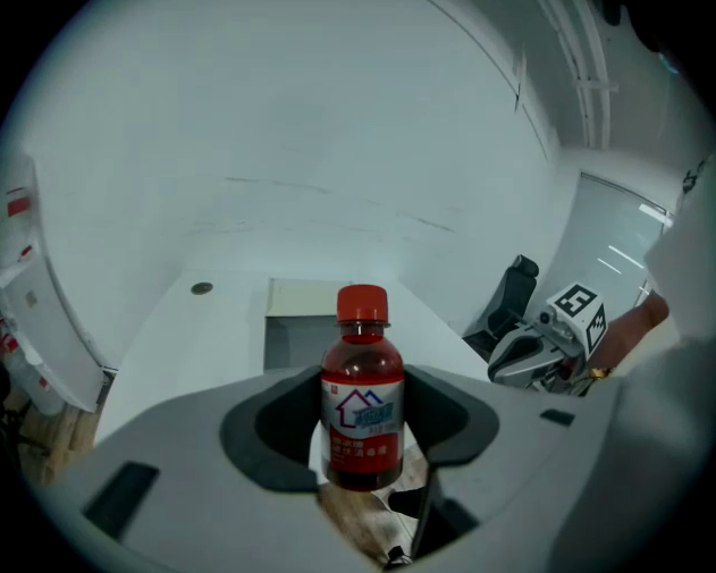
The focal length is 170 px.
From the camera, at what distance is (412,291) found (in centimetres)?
89.1

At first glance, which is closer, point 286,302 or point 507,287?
point 286,302

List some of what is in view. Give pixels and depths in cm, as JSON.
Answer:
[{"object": "small bottle", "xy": [362, 404], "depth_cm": 6.8}]

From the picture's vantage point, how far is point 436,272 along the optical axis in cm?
89.5

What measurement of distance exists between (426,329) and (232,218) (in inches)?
26.27

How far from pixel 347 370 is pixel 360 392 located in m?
0.011

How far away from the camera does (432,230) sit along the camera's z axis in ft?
2.393

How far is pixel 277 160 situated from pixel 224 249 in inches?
11.99

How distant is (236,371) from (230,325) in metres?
0.119

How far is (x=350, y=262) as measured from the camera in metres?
0.650

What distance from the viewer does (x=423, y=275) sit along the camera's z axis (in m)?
0.861

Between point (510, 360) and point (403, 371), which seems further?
point (510, 360)

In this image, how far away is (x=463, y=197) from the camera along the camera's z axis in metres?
0.692

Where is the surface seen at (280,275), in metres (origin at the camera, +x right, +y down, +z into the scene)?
(-0.267, -0.039, 0.562)

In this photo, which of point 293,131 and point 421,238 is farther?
point 421,238

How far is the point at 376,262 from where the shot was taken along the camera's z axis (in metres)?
0.698

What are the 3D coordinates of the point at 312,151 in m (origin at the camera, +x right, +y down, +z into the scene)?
(-0.131, -0.386, 0.404)

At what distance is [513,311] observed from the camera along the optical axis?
1357mm
